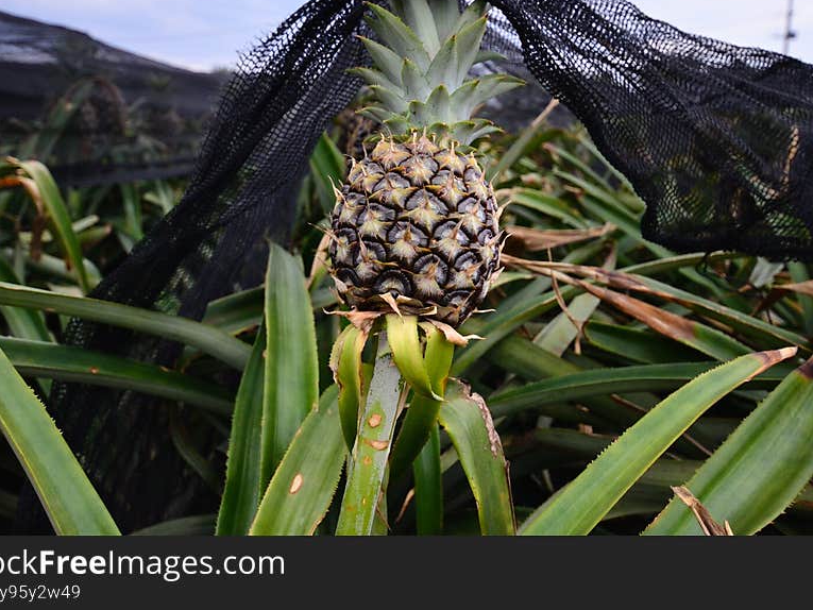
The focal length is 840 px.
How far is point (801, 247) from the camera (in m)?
0.784
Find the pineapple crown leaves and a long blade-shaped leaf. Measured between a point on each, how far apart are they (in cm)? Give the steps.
Pineapple crown leaves: at (429, 65), depth ~ 63.3 cm
Long blade-shaped leaf: at (640, 447), depth ~ 58.6 cm
Offset in the image plane ~ 31.3 cm
Depth offset = 63.3 - 58.6 = 4.7 cm
Total distance = sqrt(offset in the image plane**2 + depth offset**2) = sqrt(31.3**2 + 4.7**2) = 31.7 cm
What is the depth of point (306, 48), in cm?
71.9
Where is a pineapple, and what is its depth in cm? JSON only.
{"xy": [421, 167], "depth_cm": 58.0}
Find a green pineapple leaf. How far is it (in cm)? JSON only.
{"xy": [397, 35], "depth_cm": 63.3}
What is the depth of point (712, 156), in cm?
73.3
